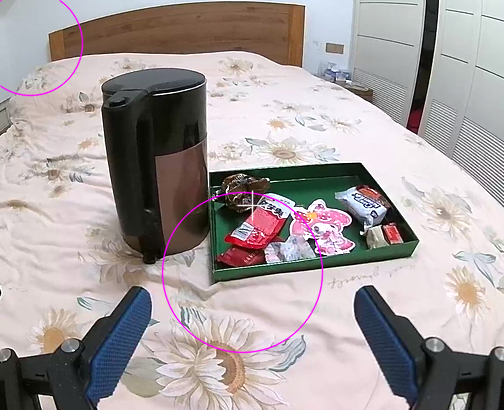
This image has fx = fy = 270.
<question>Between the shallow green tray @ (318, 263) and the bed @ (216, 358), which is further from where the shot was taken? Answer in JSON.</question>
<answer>{"result": "shallow green tray"}</answer>
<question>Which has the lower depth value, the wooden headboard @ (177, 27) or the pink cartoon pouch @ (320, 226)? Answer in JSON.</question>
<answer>{"result": "pink cartoon pouch"}</answer>
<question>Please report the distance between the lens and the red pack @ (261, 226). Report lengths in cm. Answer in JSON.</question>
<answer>{"result_cm": 39.1}</answer>
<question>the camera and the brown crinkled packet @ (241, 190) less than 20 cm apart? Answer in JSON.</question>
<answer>{"result": false}</answer>
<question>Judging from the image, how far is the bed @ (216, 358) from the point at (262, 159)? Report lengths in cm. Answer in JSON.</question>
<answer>{"result_cm": 41.5}</answer>
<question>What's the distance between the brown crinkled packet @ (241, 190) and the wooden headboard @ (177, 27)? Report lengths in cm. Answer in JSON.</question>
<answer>{"result_cm": 164.2}</answer>
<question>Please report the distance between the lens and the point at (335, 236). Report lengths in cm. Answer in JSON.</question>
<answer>{"result_cm": 37.7}</answer>
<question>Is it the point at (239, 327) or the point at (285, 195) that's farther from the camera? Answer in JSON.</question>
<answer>{"result": "point at (285, 195)"}</answer>
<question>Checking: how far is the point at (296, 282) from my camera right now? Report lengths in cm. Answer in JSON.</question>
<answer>{"result_cm": 31.6}</answer>
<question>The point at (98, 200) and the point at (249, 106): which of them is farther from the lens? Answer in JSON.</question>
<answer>{"result": "point at (249, 106)"}</answer>
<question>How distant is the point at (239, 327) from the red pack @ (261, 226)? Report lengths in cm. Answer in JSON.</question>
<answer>{"result_cm": 16.2}</answer>
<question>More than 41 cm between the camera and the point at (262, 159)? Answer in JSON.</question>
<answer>{"result": true}</answer>
